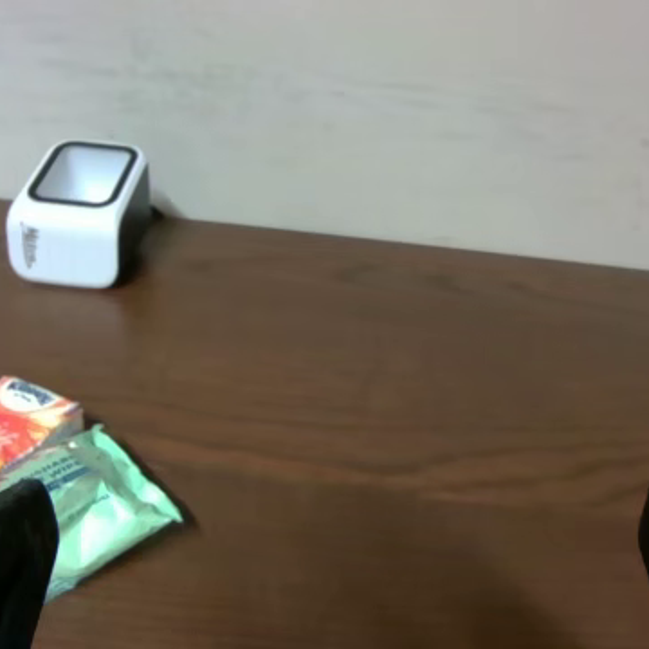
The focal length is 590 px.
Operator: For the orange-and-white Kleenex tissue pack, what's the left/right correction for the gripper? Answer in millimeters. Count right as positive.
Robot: -164
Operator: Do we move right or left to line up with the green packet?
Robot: left
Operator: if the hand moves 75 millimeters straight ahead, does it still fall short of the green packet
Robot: Yes
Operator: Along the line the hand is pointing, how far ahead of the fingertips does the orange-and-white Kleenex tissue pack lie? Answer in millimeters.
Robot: 179
